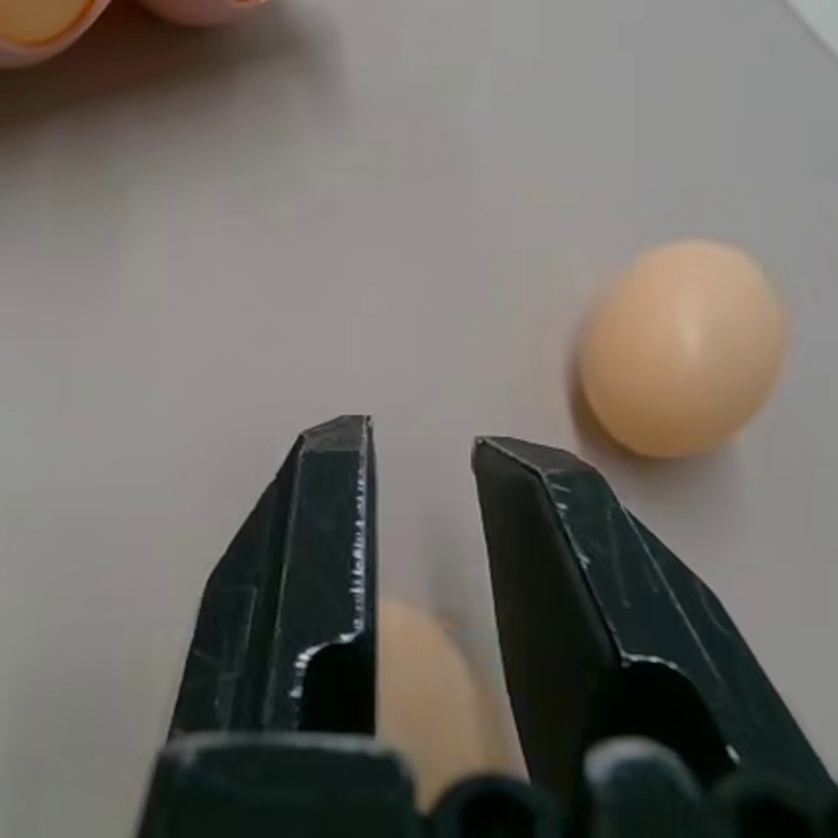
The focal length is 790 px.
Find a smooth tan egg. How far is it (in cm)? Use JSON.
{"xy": [683, 350], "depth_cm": 14.6}
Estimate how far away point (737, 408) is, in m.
0.148
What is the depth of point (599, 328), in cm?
15.9
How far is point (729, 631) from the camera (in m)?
0.064
